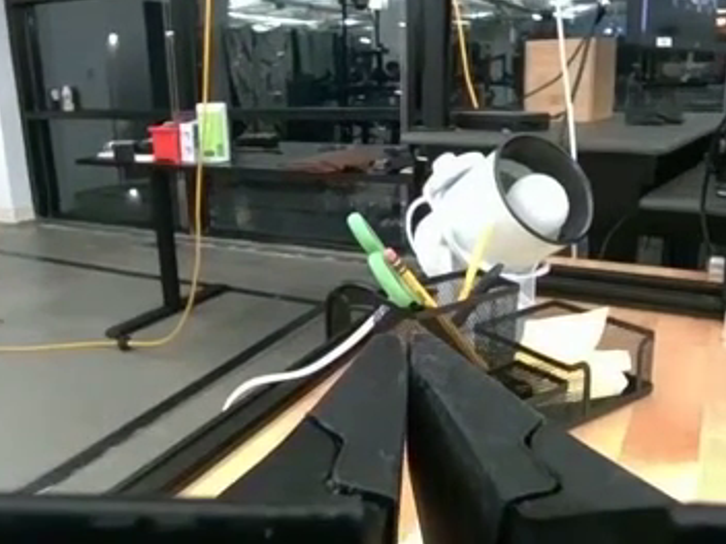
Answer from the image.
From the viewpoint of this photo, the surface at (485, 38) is 280 centimetres away.
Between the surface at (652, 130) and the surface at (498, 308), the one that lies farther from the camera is the surface at (652, 130).
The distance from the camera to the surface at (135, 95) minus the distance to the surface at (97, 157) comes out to 173 centimetres.
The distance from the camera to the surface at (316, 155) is 243 centimetres.
